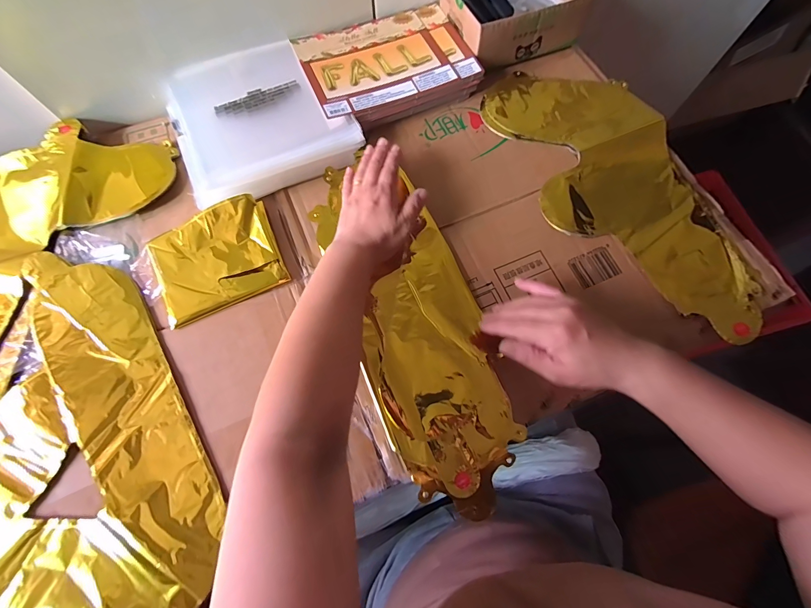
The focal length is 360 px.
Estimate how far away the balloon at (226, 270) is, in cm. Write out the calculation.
Opposite edges: (157, 283), (274, 234)
Physical span ≈ 14.8 cm
Span in the image = sqrt((274 - 157)^2 + (283 - 234)^2) = 127 px
Depth = focal length * physical span / span in the image = 360 * 14.8 / 127 = 42.0 cm
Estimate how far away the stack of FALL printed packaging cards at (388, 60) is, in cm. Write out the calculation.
Opposite edges: (313, 90), (464, 41)
Physical span ≈ 22.6 cm
Span in the image = sqrt((464 - 313)^2 + (90 - 41)^2) = 159 px
Depth = focal length * physical span / span in the image = 360 * 22.6 / 159 = 51.2 cm
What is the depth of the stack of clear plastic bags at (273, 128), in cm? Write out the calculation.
Opposite edges: (187, 174), (357, 121)
Physical span ≈ 23.7 cm
Span in the image = sqrt((357 - 187)^2 + (174 - 121)^2) = 178 px
Depth = focal length * physical span / span in the image = 360 * 23.7 / 178 = 47.9 cm
